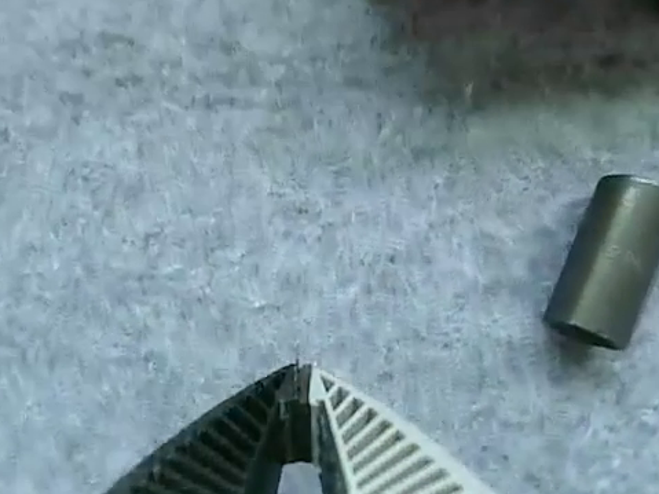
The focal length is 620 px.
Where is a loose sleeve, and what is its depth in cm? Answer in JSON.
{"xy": [611, 263], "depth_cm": 12.1}
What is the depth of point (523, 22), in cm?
14.0
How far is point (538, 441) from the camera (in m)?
0.131
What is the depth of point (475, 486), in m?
0.090
